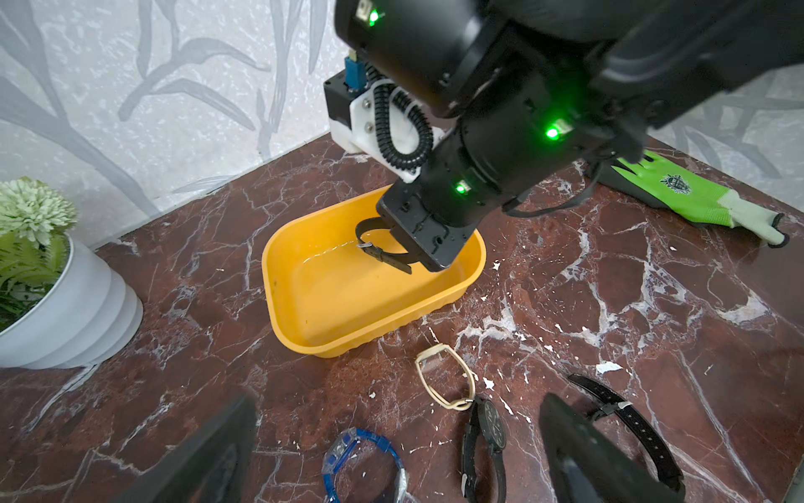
**Question:** If the aim is to nudge the chunky black watch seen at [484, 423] so it ends up further from the potted plant, should the gripper contact the chunky black watch on its left or right side from the camera's perspective?
**Answer:** Left.

**Question:** Which edge of the potted plant, left or right as the camera sees it, should a person grab to hold it at the end farthest from the gripper?
**Answer:** Left.

**Question:** Suppose the image is rotated 180 degrees. Which of the chunky black watch or the potted plant would end up nearer the bottom edge?
**Answer:** The potted plant.

**Question:** With the picture turned half a revolution, where would the gripper lie relative to the chunky black watch, right or left?
**Answer:** Right.

